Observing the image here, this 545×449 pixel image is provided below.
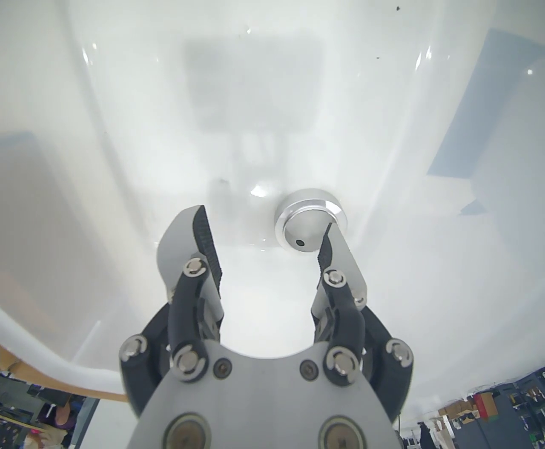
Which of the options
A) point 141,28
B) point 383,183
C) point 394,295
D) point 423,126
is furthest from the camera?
point 394,295

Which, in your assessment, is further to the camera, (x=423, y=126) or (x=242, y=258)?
(x=242, y=258)

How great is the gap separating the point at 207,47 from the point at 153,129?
2.11 inches

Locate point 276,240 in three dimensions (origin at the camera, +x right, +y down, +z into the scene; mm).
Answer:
(9, 10, 163)

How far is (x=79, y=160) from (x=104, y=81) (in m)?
0.06

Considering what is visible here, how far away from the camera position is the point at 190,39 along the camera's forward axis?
3.65 inches

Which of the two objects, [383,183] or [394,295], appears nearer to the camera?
[383,183]

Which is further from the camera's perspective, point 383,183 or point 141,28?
point 383,183

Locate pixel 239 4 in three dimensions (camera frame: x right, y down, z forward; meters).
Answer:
(-0.011, -0.100, 0.085)

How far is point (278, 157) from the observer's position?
125 millimetres

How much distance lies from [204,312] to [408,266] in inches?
7.24

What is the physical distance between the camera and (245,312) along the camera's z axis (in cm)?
22.2

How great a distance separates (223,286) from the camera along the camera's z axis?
198 millimetres

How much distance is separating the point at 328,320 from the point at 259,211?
9.0cm

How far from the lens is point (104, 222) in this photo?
0.16 metres

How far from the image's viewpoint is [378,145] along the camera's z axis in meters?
0.12

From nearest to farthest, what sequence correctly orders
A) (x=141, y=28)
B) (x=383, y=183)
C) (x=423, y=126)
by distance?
(x=141, y=28)
(x=423, y=126)
(x=383, y=183)

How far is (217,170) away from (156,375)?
0.11 metres

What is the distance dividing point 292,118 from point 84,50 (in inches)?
4.51

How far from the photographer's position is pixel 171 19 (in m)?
0.09

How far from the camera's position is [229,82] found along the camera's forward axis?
0.10 metres

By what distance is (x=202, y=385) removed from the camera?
0.05 m

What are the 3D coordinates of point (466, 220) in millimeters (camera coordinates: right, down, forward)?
(158, -6, 150)
